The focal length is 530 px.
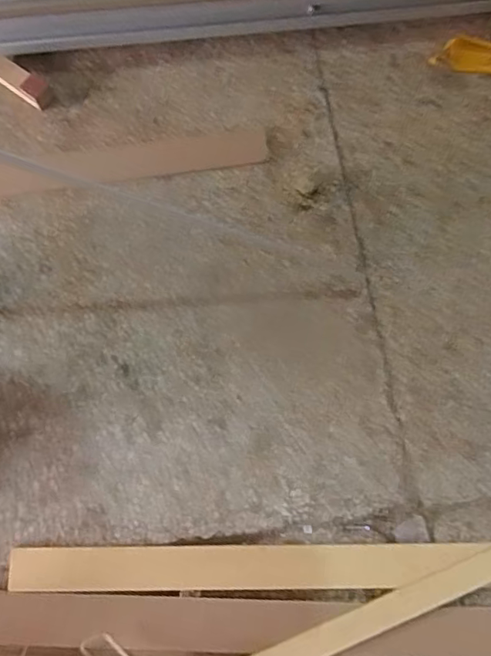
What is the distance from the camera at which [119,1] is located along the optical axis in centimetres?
90.3

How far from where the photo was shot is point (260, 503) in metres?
0.87

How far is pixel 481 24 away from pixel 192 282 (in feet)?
2.56

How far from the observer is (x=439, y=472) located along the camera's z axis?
911 mm

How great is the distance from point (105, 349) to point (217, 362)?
193 millimetres

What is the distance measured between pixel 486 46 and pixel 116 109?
2.432ft

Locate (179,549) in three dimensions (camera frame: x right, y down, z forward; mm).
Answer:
(-107, 349, 844)

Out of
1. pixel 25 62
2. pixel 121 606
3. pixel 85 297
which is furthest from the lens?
pixel 25 62

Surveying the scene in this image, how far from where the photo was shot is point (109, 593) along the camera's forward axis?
32.22 inches

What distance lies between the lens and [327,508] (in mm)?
882

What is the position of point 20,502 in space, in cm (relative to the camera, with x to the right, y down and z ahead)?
(-36.4, 27.9, 83.2)

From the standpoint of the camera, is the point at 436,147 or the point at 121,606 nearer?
the point at 121,606

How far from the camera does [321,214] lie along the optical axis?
3.212ft

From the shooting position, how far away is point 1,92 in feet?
3.22

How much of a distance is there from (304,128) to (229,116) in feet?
0.48

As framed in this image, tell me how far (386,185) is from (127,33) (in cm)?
57.2

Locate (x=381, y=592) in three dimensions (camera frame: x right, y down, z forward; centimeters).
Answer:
(20.8, 40.8, 86.0)

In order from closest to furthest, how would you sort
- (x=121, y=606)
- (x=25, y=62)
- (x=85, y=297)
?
(x=121, y=606) < (x=85, y=297) < (x=25, y=62)

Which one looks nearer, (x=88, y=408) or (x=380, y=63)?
(x=88, y=408)

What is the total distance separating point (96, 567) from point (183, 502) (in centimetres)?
16.6

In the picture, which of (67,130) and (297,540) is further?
(67,130)

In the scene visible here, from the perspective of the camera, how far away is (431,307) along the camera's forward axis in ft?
3.17

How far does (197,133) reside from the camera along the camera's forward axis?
1.00 metres
